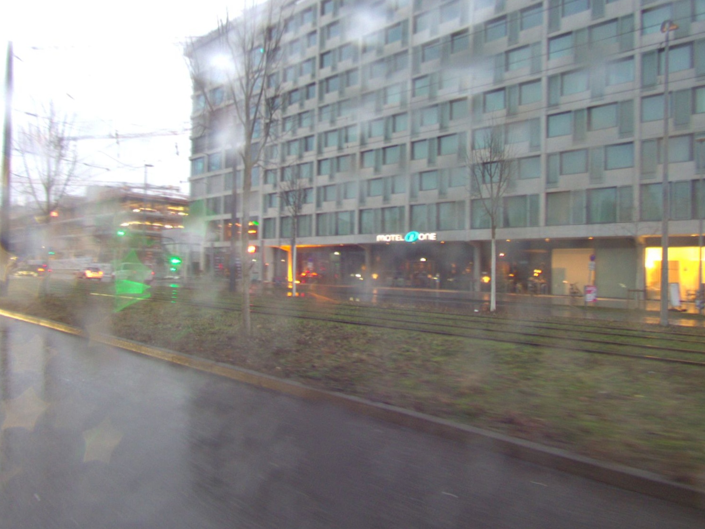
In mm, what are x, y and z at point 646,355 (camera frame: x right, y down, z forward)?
(4559, 1378, 7899)

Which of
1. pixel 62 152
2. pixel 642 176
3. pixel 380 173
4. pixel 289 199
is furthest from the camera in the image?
pixel 380 173

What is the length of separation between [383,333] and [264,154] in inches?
161

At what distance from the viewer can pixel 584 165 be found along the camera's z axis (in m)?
35.1

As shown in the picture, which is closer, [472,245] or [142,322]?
[142,322]

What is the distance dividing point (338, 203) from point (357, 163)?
178 inches

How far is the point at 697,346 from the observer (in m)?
9.16

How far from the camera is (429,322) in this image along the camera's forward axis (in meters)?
11.9

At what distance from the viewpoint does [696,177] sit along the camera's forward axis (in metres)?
31.0

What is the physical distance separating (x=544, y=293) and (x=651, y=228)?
306 inches

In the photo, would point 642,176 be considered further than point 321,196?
No

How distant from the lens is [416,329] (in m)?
10.3

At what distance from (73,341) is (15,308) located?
641 centimetres

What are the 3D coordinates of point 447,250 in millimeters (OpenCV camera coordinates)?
(8393, -1260, 43313)

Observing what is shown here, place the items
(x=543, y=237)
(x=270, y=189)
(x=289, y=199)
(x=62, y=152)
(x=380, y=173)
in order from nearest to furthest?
1. (x=62, y=152)
2. (x=289, y=199)
3. (x=543, y=237)
4. (x=380, y=173)
5. (x=270, y=189)

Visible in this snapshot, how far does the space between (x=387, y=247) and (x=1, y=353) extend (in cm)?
4129

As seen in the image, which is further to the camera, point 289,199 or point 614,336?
point 289,199

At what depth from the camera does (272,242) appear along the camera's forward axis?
2143 inches

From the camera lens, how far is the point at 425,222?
4204cm

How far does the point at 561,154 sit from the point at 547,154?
3.04 ft

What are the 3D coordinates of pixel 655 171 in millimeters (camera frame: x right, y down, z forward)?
(19255, -5786, 32224)

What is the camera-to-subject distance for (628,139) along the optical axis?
109 feet

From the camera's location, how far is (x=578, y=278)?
28933mm
